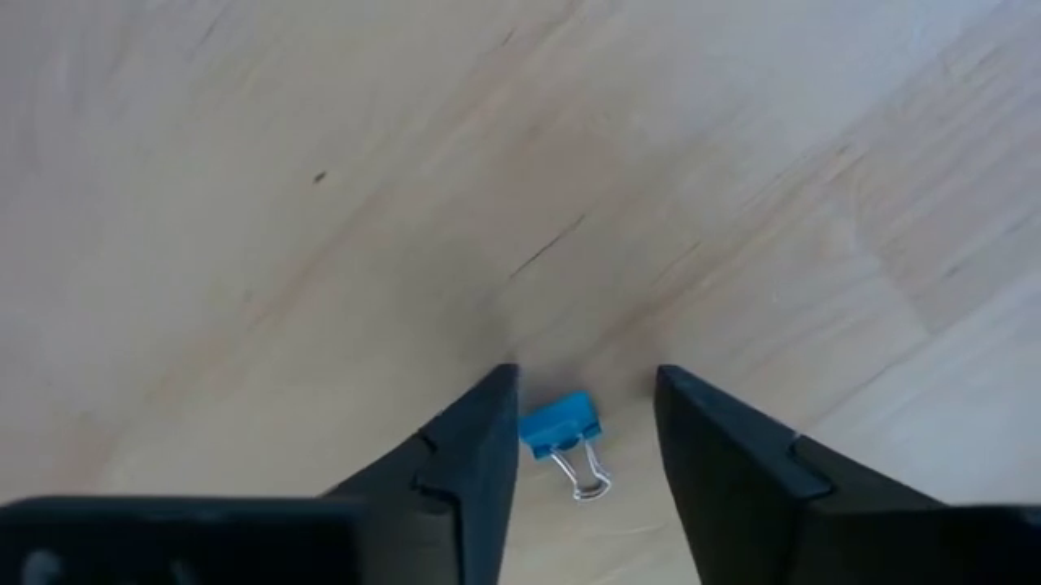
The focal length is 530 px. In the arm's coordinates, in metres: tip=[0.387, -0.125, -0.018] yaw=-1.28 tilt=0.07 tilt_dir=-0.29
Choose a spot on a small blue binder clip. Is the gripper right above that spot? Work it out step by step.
Small blue binder clip: pixel (560, 426)
Spot straight below the gripper: (573, 391)
Error right in the image ~ -0.004 m
Error up in the image ~ 0.000 m
Image right, in the arm's axes = (cos(yaw), sin(yaw)) = (cos(-1.28), sin(-1.28)) = (0.287, -0.958)
Image up, in the arm's axes = (-sin(yaw), cos(yaw)) = (0.958, 0.287)
Move = error right * image right + error up * image up = -0.004 * (0.287, -0.958) + 0.000 * (0.958, 0.287) = (-0.001, 0.004) m
Goal = tip + move = (0.387, -0.125) + (-0.001, 0.004) = (0.386, -0.121) m
Length of the move = sqrt((-0.001)**2 + 0.004**2) = 0.004 m
Lined up (within 0.02 m)? 0.004 < 0.02, so yes
